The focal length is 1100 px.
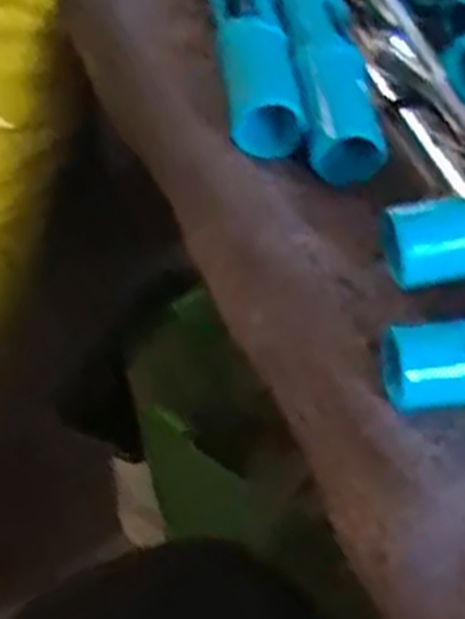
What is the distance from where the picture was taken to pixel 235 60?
0.481m

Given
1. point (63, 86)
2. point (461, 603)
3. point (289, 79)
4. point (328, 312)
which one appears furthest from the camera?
point (63, 86)

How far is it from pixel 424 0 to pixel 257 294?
0.576 ft

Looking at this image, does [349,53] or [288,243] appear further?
[349,53]

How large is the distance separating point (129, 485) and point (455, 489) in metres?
0.490

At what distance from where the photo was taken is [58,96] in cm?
63.7

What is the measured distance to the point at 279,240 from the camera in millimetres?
439

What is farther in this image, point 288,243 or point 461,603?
point 288,243

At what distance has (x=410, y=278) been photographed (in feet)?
1.311

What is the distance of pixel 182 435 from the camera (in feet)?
2.119

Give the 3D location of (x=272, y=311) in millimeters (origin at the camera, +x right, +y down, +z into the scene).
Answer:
(16, 1, 441)

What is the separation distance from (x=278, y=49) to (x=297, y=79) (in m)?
0.022

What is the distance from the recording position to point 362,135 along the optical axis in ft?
1.464

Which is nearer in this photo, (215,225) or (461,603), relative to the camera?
(461,603)

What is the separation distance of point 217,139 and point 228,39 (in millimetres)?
44

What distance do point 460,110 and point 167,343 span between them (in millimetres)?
293

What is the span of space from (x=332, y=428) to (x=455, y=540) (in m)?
0.064

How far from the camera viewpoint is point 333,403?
0.410 m

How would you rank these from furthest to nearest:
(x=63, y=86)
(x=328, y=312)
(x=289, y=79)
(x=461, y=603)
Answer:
(x=63, y=86), (x=289, y=79), (x=328, y=312), (x=461, y=603)

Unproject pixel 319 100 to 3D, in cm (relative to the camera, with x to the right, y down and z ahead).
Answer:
(3.7, -8.6, 45.7)

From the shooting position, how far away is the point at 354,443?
40.0cm

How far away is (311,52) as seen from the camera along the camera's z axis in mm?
481

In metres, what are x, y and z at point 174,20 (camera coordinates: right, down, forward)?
(-0.027, -0.136, 0.526)
